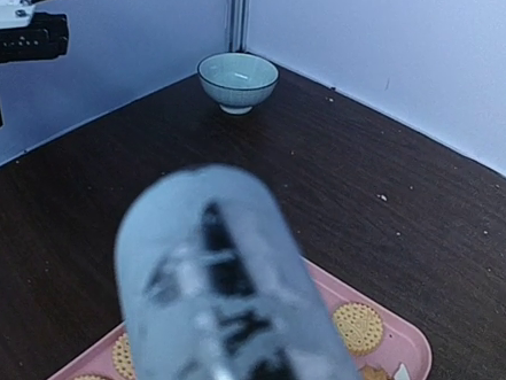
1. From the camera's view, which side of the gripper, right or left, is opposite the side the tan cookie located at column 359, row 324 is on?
left
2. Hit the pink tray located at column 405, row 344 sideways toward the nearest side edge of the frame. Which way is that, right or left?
right
